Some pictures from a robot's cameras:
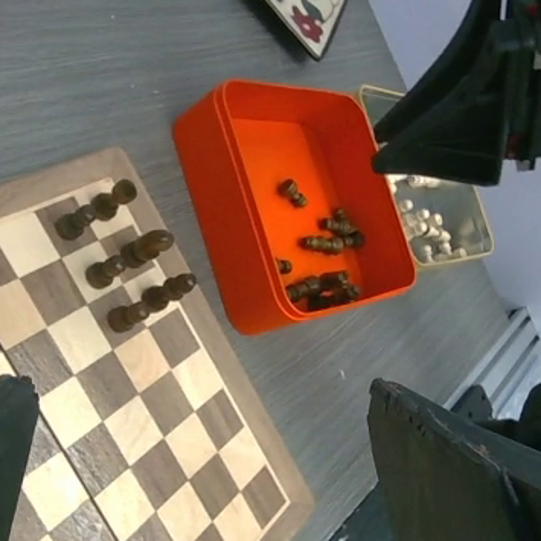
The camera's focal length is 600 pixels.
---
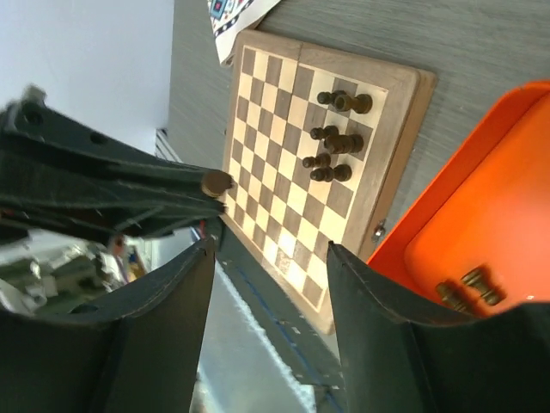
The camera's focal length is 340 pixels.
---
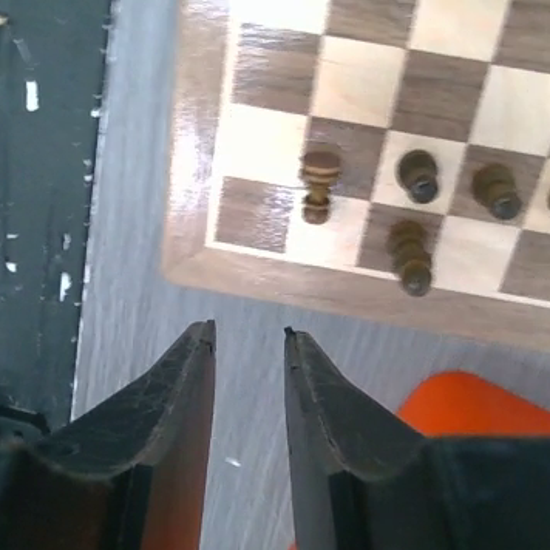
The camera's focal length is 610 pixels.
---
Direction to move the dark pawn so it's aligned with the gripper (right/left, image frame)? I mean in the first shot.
right

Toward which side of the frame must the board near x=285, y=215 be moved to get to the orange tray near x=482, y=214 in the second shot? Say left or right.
right

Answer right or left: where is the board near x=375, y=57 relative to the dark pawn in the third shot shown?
left

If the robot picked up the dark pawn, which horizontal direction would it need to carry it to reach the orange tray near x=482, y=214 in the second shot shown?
right

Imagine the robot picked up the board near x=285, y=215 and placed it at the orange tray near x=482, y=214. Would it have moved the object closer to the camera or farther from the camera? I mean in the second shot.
closer

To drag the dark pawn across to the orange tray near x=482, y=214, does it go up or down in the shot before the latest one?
down

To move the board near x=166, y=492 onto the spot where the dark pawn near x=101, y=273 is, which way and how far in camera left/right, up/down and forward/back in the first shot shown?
38 millimeters left / 129 millimeters up / 3 millimeters back

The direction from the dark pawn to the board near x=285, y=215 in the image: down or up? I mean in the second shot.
down

